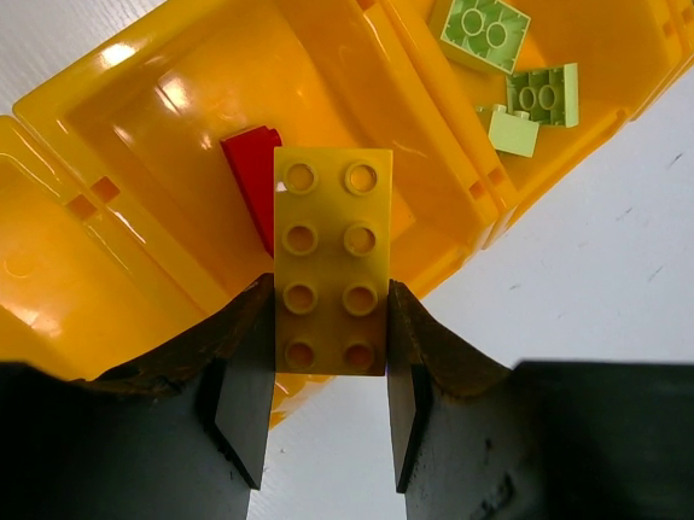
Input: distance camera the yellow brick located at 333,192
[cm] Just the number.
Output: 12.7
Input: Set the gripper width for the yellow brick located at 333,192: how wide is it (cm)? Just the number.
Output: 3.1
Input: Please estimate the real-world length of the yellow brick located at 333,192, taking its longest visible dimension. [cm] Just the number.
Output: 6.2
